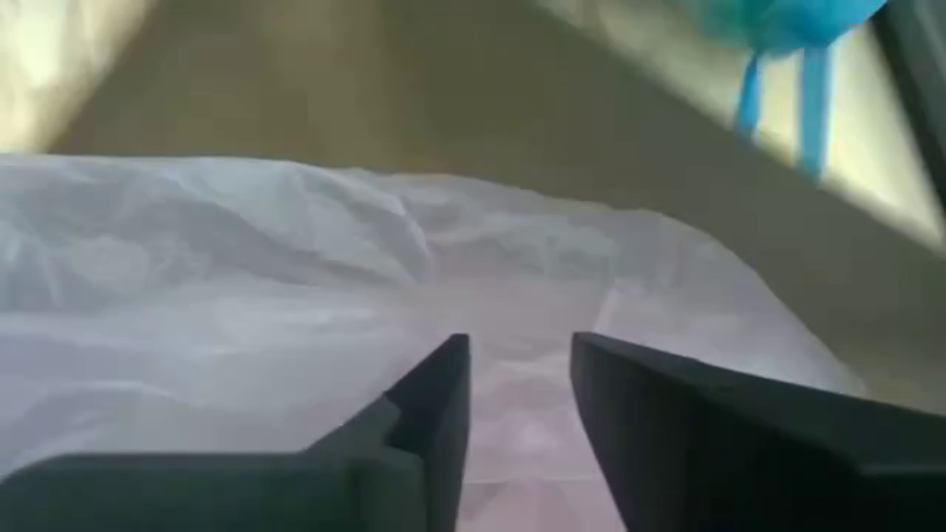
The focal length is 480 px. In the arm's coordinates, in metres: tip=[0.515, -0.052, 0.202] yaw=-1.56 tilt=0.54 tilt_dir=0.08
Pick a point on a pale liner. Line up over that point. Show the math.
Pale liner: at (297, 297)
Where the gripper would land: (505, 353)
Gap right in the picture: about -0.131 m
Gap up in the picture: about 0.034 m
Picture right, in the arm's axes = (cos(yaw), sin(yaw)) = (cos(-1.56), sin(-1.56)) = (0.011, -1.000)
Picture up, in the arm's axes = (-sin(yaw), cos(yaw)) = (1.000, 0.011)
Move = gap right * picture right + gap up * picture up = -0.131 * (0.011, -1.000) + 0.034 * (1.000, 0.011) = (0.033, 0.131) m
Target = tip + move = (0.515, -0.052) + (0.033, 0.131) = (0.548, 0.079) m
Distance to move = sqrt(0.033^2 + 0.131^2) = 0.135 m
Lined up before moving (within 0.02 m)? 0.135 >= 0.02, so no
